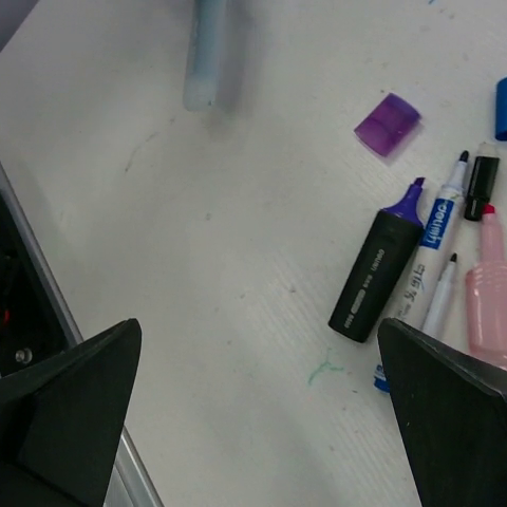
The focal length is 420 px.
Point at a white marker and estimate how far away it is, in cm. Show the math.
Pixel: (431, 258)
Edges: (423, 233), (452, 243)
Apparent size = sqrt((452 - 423)**2 + (243 - 233)**2) = 31 px
Real size ~ 1.6 cm
Distance from the camera = focal length * real size / apparent size = 420 * 1.6 / 31 = 21.7 cm
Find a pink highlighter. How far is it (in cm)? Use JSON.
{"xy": [494, 284], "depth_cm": 20.5}
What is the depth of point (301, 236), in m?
0.269
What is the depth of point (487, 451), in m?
0.078
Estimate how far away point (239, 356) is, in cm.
27.4
